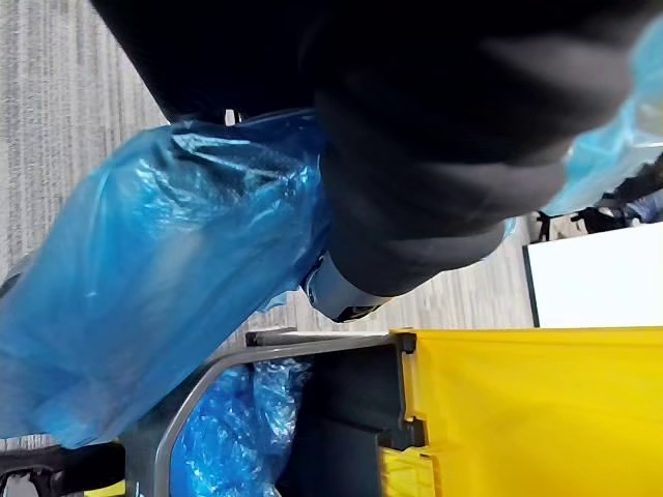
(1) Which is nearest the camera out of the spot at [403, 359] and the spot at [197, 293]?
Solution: spot at [197, 293]
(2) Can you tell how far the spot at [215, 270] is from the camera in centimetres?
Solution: 9.6
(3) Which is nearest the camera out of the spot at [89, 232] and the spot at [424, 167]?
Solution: spot at [424, 167]
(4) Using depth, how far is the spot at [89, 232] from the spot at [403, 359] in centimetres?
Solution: 36.7
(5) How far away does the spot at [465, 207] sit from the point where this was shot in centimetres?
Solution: 7.2
